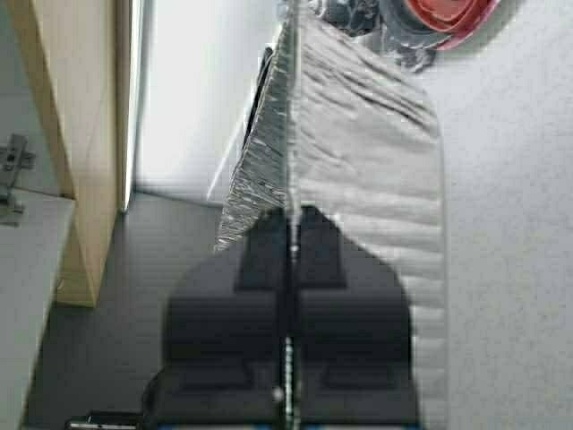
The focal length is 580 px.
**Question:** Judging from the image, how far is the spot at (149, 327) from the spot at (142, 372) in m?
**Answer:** 0.10 metres

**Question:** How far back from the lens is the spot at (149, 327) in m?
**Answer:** 1.21 metres

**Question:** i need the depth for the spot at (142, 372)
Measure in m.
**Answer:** 1.15 metres

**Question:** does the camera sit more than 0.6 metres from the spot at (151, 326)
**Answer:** Yes

